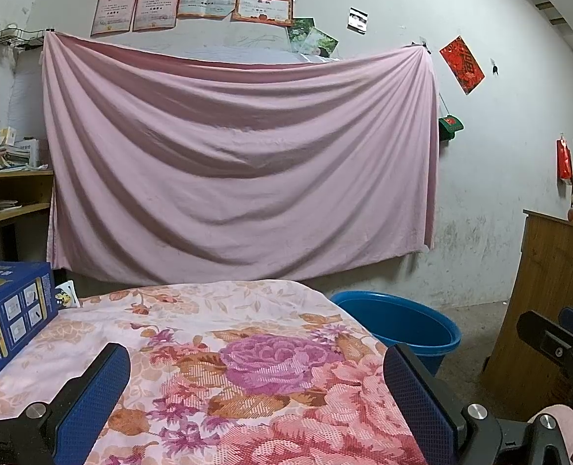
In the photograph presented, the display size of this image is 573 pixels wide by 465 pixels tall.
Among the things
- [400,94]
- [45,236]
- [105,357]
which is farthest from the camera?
[400,94]

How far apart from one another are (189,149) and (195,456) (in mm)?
1135

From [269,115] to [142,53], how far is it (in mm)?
604

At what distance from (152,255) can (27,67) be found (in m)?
1.164

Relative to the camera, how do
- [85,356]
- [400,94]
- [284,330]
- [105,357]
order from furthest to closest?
[400,94] → [284,330] → [85,356] → [105,357]

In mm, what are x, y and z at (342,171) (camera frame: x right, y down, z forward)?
(258, -276, 1341)

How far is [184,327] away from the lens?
13.29 inches

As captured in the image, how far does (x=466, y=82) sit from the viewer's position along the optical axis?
59.38 inches

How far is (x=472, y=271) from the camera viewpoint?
1751 millimetres

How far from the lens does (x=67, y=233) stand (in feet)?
3.212

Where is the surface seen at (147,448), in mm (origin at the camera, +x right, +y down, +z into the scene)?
(-85, 136, 140)

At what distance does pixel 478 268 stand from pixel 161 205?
1956 millimetres

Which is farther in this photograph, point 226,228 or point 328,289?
point 328,289

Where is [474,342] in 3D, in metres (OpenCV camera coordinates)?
(1.035, 0.556, 1.322)

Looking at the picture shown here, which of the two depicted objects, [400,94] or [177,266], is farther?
[400,94]

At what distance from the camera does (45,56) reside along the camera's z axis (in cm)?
80.6

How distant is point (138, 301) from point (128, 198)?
77.9 centimetres

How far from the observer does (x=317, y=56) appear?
125.8 centimetres

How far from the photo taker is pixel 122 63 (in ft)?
3.159

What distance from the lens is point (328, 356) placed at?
11.80 inches

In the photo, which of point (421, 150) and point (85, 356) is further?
point (421, 150)

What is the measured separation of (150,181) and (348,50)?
1.126 m

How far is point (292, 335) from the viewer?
346 mm
